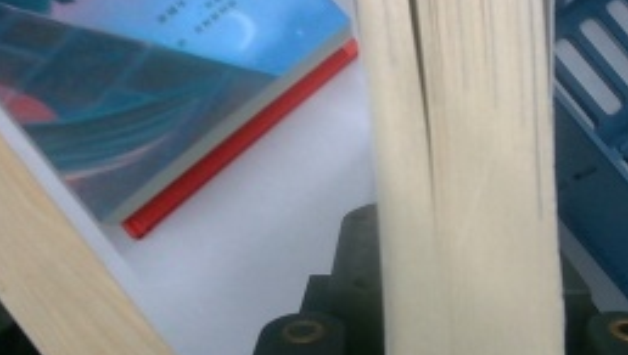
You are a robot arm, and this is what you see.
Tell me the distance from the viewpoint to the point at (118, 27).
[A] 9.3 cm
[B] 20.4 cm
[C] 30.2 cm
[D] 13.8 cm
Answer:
C
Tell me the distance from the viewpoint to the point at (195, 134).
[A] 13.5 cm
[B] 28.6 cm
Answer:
B
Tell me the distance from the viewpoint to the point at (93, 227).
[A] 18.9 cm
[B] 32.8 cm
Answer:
B
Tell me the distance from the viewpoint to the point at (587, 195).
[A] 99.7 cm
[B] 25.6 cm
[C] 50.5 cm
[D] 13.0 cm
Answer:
B
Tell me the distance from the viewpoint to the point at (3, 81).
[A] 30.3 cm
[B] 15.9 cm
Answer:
A
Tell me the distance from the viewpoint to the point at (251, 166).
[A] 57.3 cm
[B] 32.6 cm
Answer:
B
